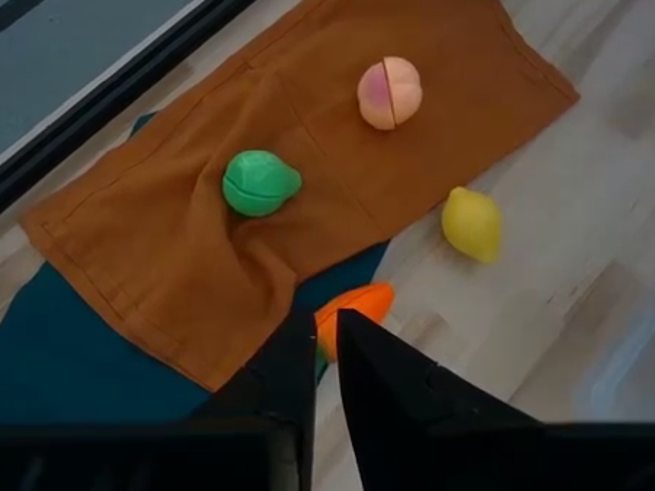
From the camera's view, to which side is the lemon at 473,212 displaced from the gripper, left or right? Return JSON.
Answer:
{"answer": "right"}
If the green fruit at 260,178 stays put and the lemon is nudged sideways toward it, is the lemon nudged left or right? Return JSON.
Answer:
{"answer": "left"}
